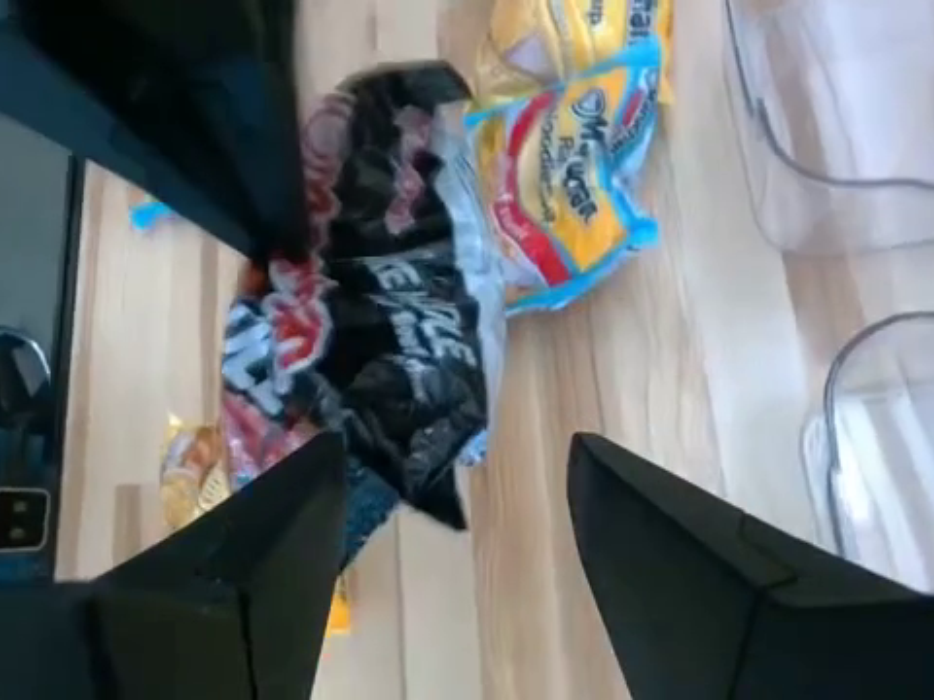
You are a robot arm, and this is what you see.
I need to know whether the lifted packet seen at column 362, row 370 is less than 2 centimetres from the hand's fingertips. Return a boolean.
False
